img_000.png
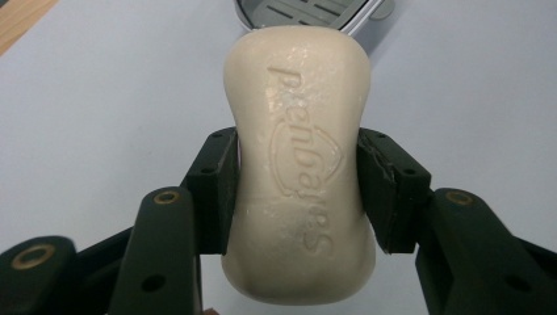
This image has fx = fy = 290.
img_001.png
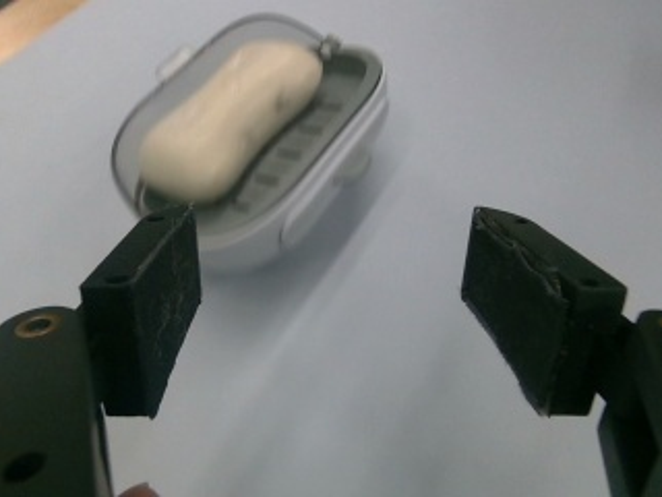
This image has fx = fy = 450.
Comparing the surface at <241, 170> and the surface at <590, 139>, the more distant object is the surface at <590, 139>.
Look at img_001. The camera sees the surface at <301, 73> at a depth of 18.6 cm.
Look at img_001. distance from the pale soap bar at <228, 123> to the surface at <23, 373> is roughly 13.0 cm
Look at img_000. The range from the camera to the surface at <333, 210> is 9.0 cm.
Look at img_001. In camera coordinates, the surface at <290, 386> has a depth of 19.8 cm.
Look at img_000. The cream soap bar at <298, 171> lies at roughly 9.1 cm from the camera.
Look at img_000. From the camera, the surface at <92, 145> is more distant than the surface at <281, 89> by 13.0 cm.
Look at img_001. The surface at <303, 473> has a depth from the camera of 18.5 cm.
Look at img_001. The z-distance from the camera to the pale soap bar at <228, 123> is 17.2 cm.
